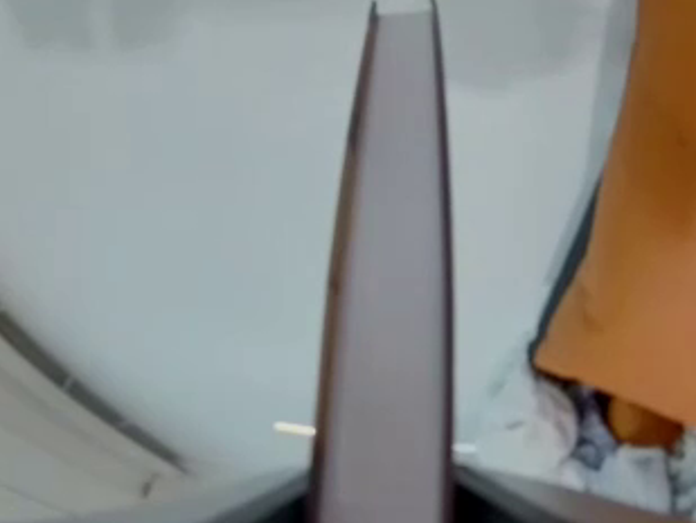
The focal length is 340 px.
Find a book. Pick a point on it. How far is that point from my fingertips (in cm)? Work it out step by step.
Where the fingertips would meet: at (365, 464), depth ≈ 10.7 cm
Book: at (379, 280), depth ≈ 10.9 cm
Ahead = object depth - fingertip depth = 10.9 - 10.7 = 0.2 cm
Right of the fingertips ≈ 0.5 cm
Down from the fingertips ≈ -6.1 cm
Straight-line distance = √(ahead² + right² + down²) = √(0.2² + 0.5² + (-6.1)²) = 6.1 cm
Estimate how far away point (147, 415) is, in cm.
164.2
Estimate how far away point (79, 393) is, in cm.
150.9
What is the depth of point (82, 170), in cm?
47.8
